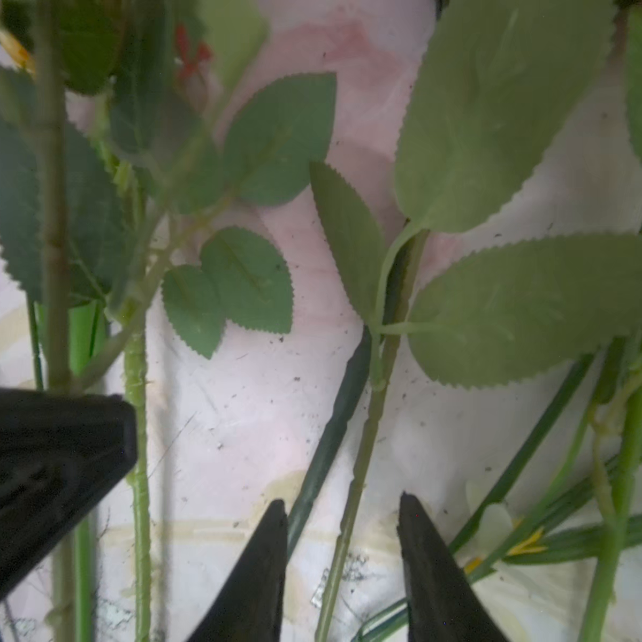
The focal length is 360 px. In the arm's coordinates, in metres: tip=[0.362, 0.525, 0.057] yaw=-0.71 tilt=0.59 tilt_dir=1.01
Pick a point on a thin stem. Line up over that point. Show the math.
Thin stem: at (359, 484)
Spot straight below the gripper: (349, 480)
Error right in the picture ≈ 0.003 m
Error up in the picture ≈ -0.001 m
Picture right, in the arm's axes = (cos(yaw), sin(yaw)) = (cos(-0.71), sin(-0.71)) = (0.758, -0.652)
Picture up, in the arm's axes = (-sin(yaw), cos(yaw)) = (0.652, 0.758)
Move = error right · picture right + error up · picture up = 0.003 · (0.758, -0.652) + (-0.001) · (0.652, 0.758) = (0.002, -0.003) m
New position = tip + move = (0.362, 0.525) + (0.002, -0.003) = (0.364, 0.522) m
Distance to move = √(0.002² + (-0.003)²) = 0.004 m
Lined up before moving (within 0.02 m)? 0.004 < 0.02, so yes
